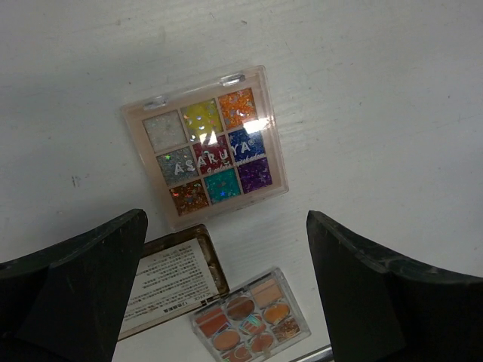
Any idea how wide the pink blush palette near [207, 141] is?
72 millimetres
